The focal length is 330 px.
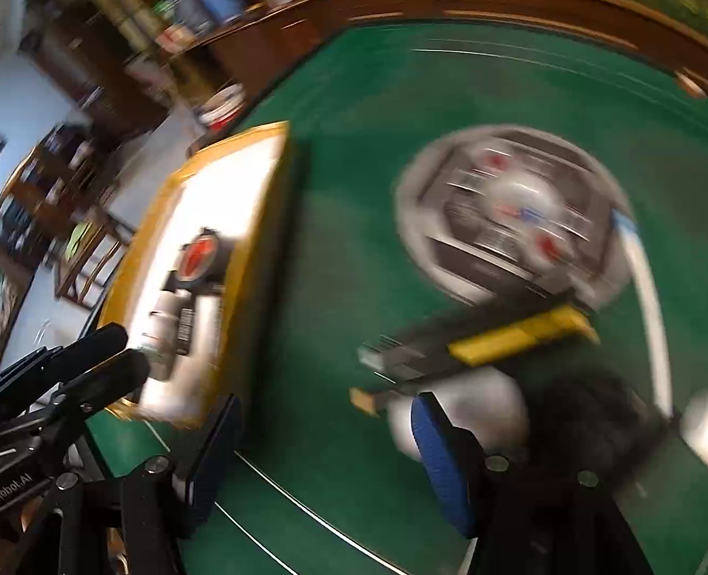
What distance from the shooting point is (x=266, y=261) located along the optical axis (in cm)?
24.2

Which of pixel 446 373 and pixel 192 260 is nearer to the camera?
pixel 446 373

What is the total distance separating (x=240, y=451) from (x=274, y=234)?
0.168 metres

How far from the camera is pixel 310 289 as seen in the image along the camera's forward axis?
0.800 feet

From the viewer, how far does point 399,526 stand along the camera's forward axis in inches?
5.90

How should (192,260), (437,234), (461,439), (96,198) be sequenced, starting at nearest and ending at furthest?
1. (461,439)
2. (437,234)
3. (192,260)
4. (96,198)

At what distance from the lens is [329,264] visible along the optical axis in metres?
0.249

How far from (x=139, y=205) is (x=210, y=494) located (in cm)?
269.1

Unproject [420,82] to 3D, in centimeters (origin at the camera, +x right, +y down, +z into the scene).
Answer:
(8.4, -24.4, 33.5)

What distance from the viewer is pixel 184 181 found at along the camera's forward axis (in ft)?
1.188

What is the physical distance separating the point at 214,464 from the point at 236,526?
0.502 ft

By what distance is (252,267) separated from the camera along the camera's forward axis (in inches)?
8.81

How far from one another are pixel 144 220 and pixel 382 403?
0.332 m

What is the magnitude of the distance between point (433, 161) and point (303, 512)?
0.932 ft

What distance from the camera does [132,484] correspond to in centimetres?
5.6

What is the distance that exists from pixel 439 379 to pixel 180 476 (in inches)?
5.63

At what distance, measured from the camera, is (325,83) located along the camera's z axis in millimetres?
403

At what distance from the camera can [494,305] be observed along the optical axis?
0.190 meters

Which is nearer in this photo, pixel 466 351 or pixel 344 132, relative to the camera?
pixel 466 351

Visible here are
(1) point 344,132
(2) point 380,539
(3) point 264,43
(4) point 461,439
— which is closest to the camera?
(4) point 461,439

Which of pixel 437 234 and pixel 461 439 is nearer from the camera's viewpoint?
pixel 461 439

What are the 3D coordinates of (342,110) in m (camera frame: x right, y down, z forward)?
(-0.010, -0.210, 0.350)

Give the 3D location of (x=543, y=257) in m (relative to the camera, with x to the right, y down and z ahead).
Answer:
(0.129, -0.022, 0.197)
